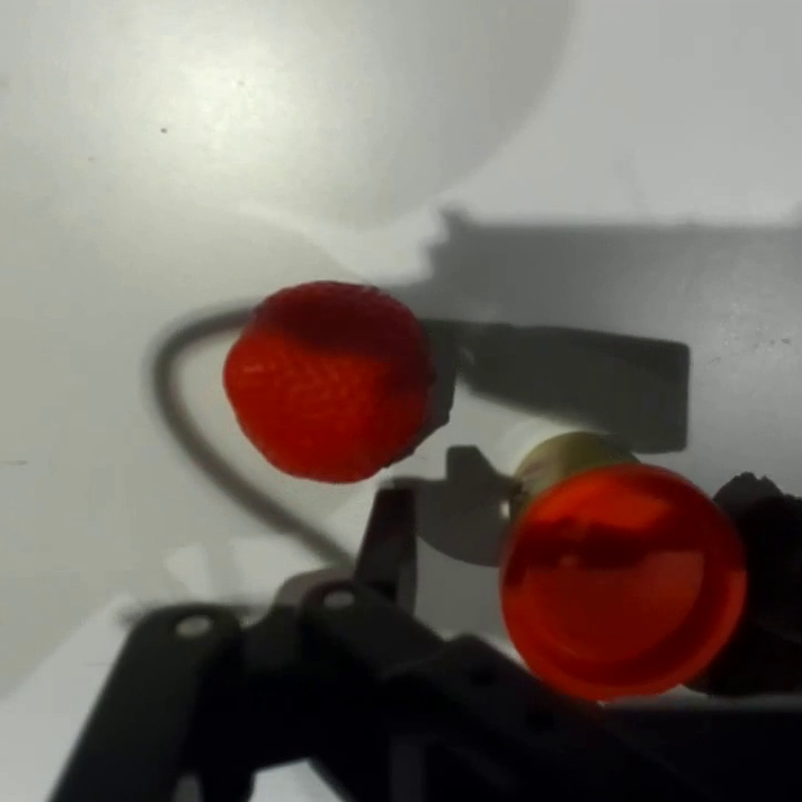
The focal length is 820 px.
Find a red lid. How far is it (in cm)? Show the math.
Pixel: (622, 586)
Edges: (500, 598), (744, 562)
Size in the image = sqrt((744 - 500)^2 + (598 - 562)^2) = 247 px
Actual size ≈ 5.1 cm
Depth = focal length * actual size / size in the image = 820 * 5.1 / 247 = 16.9 cm
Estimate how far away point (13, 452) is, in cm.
20.8
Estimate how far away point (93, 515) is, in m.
0.213
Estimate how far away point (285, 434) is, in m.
0.169
